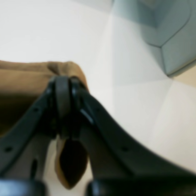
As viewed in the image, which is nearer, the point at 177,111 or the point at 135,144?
the point at 135,144

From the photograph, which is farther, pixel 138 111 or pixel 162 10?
pixel 162 10

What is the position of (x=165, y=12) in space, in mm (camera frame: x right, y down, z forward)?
(187, -242, 467)

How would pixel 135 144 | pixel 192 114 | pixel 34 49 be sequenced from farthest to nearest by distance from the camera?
pixel 192 114 → pixel 34 49 → pixel 135 144

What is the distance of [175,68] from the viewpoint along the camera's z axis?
0.400 meters

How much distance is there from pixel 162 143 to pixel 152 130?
31 millimetres

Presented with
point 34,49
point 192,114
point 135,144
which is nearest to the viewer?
point 135,144

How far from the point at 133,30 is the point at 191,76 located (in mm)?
201

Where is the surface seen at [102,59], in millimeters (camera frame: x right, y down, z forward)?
(7, -91, 356)

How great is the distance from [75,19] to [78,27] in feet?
0.086

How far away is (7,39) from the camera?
27.2cm

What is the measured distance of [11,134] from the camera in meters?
0.060

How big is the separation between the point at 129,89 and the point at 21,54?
0.244 metres

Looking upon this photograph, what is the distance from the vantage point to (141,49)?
1.390 ft

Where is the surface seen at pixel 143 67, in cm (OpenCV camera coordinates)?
(10.9, -7.7, 40.0)

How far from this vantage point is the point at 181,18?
1.363ft

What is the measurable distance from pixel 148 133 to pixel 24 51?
30.4cm

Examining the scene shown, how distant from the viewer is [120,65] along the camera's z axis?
37.1 centimetres

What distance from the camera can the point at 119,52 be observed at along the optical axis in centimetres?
38.6

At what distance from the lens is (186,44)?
0.389 meters

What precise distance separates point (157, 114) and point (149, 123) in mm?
32

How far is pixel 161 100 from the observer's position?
1.247 ft

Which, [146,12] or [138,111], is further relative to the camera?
[146,12]
